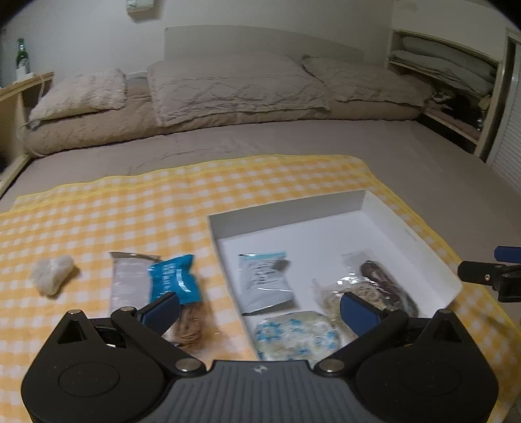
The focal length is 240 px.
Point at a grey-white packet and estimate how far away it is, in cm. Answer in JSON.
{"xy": [265, 283], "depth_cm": 29.5}
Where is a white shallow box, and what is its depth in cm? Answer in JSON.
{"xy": [404, 247], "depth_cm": 37.6}
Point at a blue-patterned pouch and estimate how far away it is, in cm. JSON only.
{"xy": [294, 335], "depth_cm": 23.0}
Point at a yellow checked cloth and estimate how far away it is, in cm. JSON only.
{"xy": [130, 208], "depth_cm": 42.7}
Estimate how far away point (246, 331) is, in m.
0.23
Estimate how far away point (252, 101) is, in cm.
78.6
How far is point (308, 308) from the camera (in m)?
0.30
